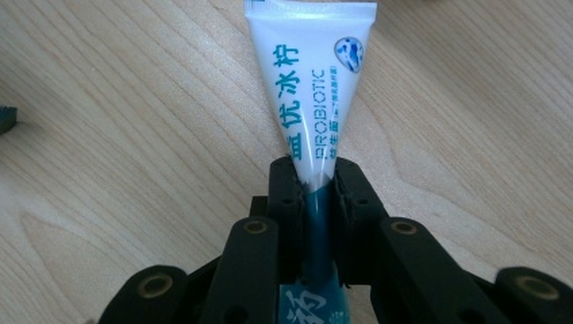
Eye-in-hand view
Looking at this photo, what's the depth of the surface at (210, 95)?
12.3 cm.

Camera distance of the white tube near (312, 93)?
8.8 cm.

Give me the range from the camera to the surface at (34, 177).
12.2 cm.

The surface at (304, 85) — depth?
8.8 cm.

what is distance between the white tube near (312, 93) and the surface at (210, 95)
5.3 cm.

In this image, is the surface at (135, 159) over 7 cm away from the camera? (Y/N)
Y.

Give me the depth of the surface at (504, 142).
11.8 cm.

